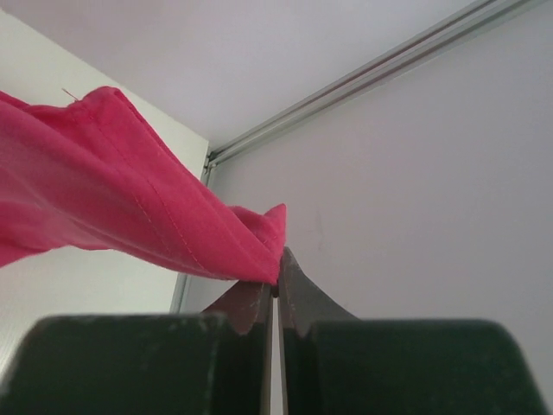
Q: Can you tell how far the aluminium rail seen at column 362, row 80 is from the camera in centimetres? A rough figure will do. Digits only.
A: 57
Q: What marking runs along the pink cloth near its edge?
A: A line of stitching
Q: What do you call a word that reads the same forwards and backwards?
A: A word that reads the same in both directions is called a palindrome.
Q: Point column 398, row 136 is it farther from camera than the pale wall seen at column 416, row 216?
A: yes
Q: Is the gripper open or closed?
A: The gripper is closed, with its fingers together at the tips.
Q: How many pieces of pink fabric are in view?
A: One
